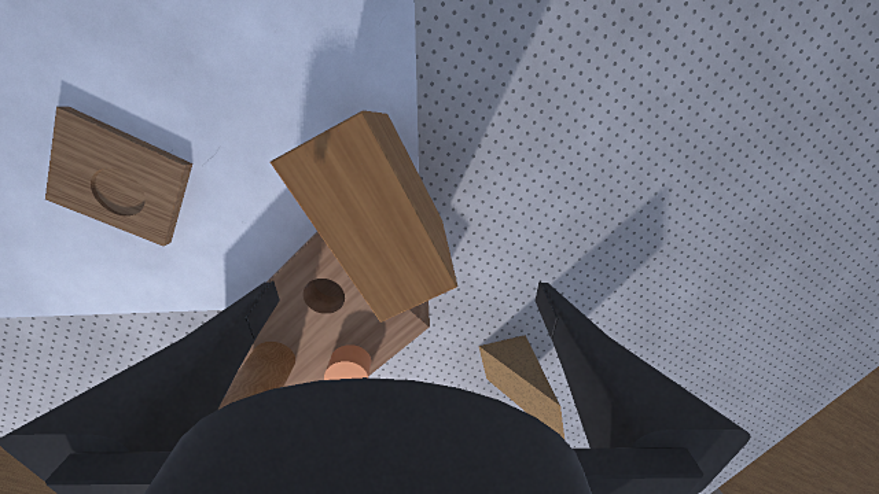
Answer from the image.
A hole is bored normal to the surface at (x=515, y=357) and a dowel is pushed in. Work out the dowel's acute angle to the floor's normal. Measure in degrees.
about 90 degrees
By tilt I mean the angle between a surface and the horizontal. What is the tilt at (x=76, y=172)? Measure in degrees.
about 0 degrees
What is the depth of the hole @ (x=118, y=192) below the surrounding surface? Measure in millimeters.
about 4 millimeters
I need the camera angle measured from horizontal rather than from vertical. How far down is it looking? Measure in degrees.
about 68 degrees
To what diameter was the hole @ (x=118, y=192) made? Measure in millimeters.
about 36 millimeters
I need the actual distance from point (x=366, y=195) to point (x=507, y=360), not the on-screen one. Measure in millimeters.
about 219 millimeters
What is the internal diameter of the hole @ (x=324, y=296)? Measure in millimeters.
about 31 millimeters
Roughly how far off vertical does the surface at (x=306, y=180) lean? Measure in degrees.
about 90 degrees
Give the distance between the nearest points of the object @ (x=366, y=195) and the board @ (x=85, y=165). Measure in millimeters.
about 106 millimeters
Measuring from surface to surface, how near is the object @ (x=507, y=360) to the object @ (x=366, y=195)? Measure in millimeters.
about 134 millimeters
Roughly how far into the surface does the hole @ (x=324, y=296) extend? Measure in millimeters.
about 25 millimeters
